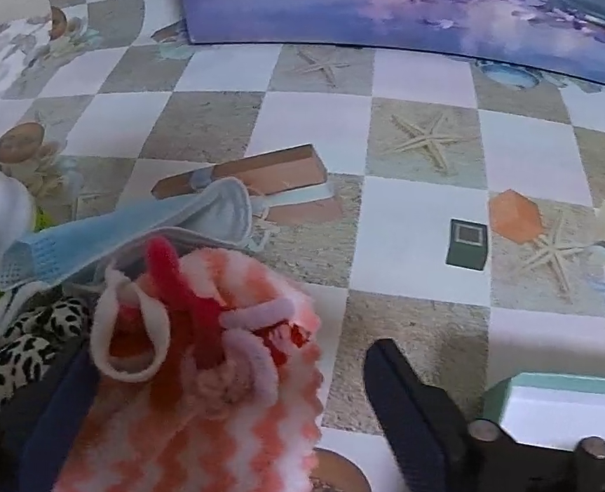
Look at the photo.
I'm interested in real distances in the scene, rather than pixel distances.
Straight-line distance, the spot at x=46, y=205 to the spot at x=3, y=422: 205 mm.
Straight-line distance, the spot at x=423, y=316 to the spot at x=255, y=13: 228 mm.
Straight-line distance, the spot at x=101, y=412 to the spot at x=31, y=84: 326 mm.
